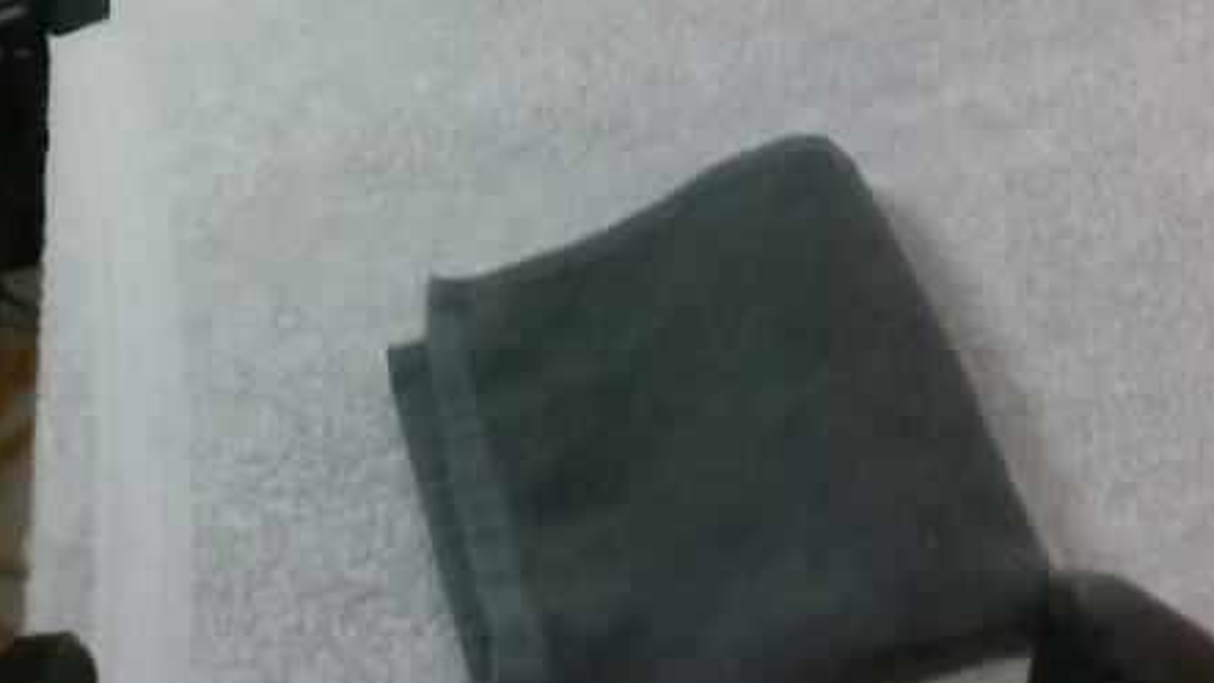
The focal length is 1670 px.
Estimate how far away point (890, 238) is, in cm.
46.0
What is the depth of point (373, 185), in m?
0.55
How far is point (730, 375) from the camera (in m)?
0.45
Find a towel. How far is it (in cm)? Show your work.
Position in the image: (722, 505)
Edges: (439, 564), (961, 372)
Size in the image = sqrt((961 - 439)^2 + (564 - 372)^2) = 556 px
True size ≈ 14.5 cm
Distance = focal length * true size / size in the image = 1670 * 14.5 / 556 = 43.6 cm
